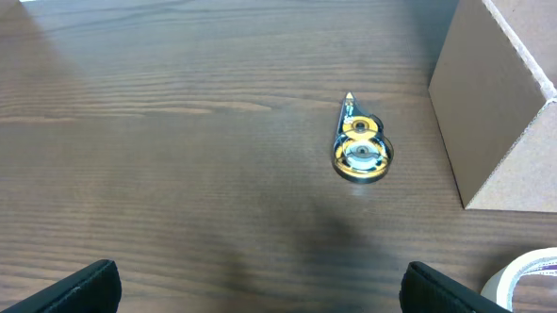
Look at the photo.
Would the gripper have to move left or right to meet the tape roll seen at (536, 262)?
Right for the tape roll seen at (536, 262).
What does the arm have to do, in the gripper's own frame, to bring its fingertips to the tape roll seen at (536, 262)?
It's 0.155 m right, 0.048 m down and 0.058 m forward in the gripper's frame.
